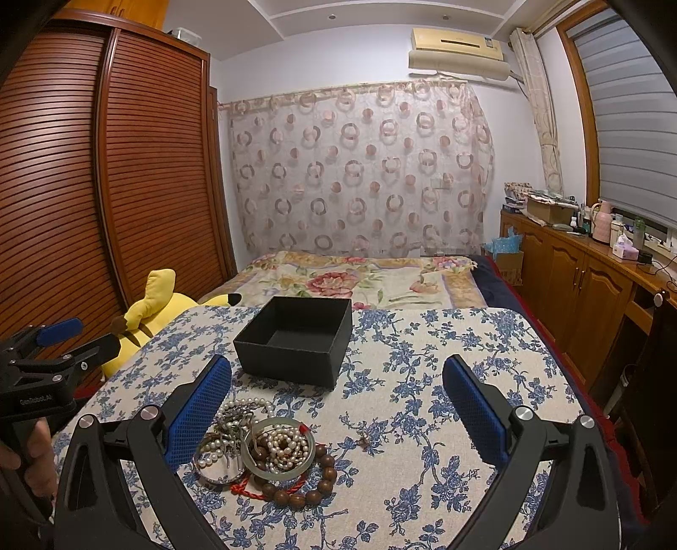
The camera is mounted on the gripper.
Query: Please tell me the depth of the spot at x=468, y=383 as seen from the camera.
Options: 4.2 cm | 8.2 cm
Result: 8.2 cm
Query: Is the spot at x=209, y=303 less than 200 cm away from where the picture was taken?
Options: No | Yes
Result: Yes
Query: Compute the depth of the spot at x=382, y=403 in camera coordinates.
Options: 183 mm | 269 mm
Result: 269 mm
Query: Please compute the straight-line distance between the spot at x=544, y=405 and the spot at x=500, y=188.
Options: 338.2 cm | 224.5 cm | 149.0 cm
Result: 224.5 cm
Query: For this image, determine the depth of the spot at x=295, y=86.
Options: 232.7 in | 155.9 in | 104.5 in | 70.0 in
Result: 70.0 in
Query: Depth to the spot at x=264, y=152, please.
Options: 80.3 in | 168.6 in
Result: 80.3 in
